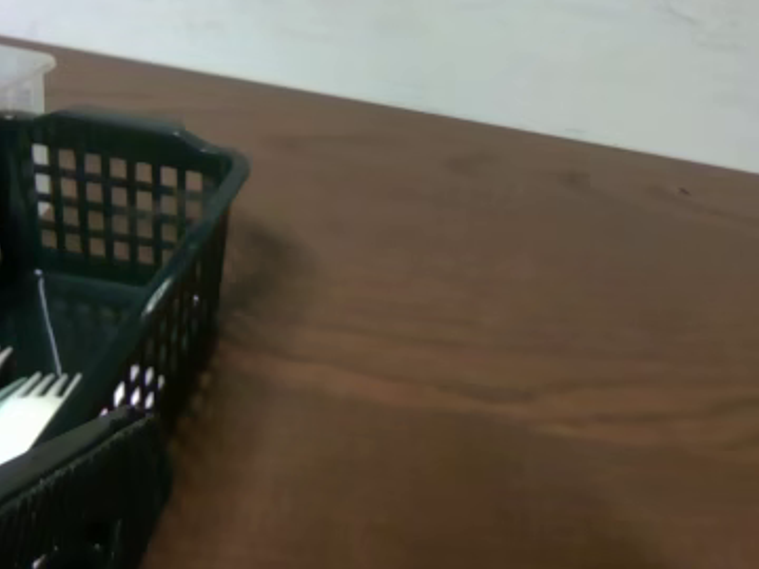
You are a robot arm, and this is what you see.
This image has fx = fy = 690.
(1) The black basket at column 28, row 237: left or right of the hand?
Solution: left
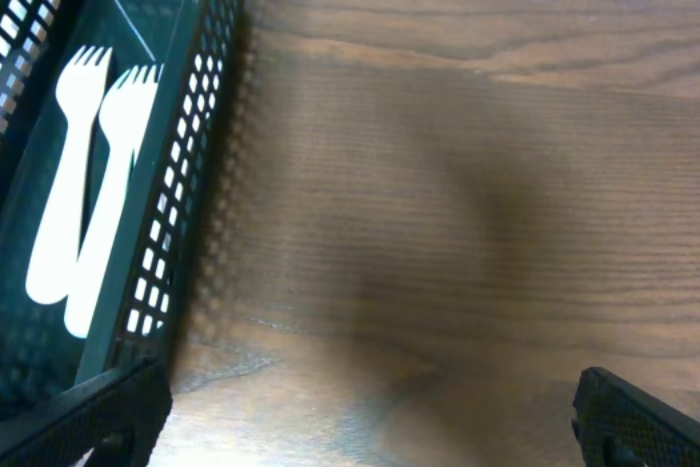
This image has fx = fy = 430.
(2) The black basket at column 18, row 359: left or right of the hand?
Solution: left
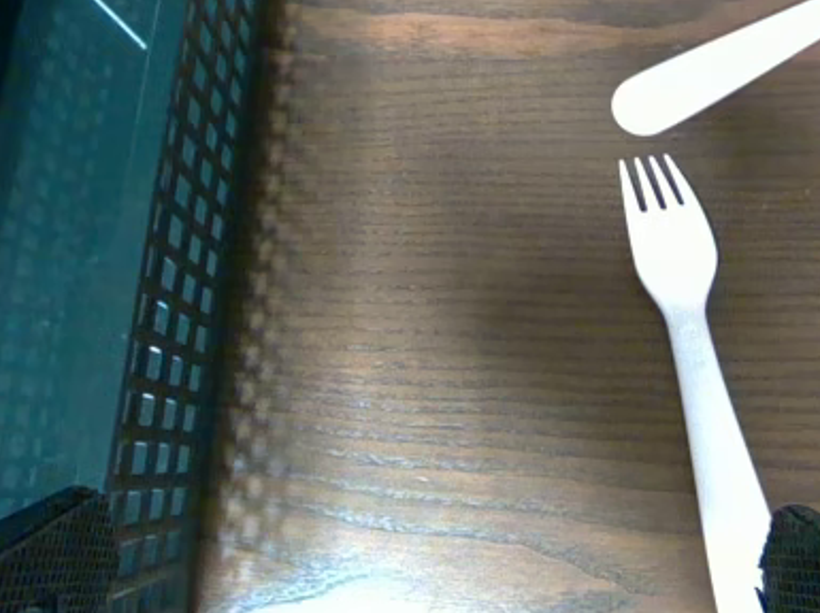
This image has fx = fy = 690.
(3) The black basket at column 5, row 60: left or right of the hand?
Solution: left
